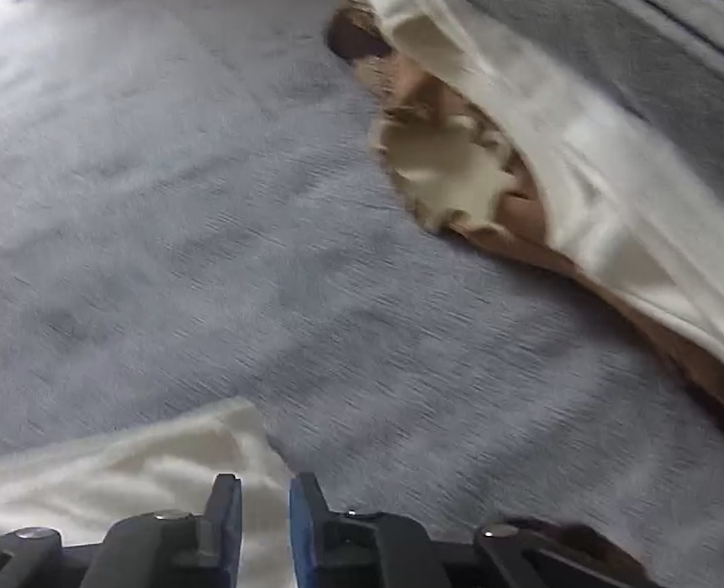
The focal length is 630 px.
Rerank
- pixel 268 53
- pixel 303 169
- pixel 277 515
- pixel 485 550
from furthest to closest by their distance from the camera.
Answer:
pixel 268 53 > pixel 303 169 > pixel 277 515 > pixel 485 550

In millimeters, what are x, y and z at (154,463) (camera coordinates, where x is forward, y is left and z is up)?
(200, 70, -58)

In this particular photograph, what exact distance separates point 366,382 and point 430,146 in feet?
0.414

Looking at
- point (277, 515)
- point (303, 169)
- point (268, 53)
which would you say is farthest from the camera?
point (268, 53)

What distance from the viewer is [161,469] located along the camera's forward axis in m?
0.197

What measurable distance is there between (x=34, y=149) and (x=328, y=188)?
23.1cm

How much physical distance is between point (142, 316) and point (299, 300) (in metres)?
0.069

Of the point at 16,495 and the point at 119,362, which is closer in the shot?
the point at 16,495

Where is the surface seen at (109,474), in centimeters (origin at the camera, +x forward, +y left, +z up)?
(19.7, 8.6, -6.2)

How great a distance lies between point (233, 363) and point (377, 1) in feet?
0.612

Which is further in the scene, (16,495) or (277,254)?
(277,254)

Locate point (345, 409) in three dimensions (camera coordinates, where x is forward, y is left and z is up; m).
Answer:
(0.211, 0.005, -0.039)

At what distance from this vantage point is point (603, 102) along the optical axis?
0.196 metres

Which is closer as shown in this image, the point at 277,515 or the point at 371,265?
the point at 277,515

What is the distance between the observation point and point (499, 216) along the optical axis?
0.777ft

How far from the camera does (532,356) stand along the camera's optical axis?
217 millimetres

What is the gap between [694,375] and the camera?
0.187m

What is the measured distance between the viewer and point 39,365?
0.798 feet

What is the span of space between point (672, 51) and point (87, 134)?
1.176 ft

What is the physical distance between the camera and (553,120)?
209mm

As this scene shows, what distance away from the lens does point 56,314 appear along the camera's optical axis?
265mm

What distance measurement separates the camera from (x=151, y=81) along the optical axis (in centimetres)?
42.9

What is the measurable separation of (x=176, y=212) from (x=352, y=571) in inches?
9.92
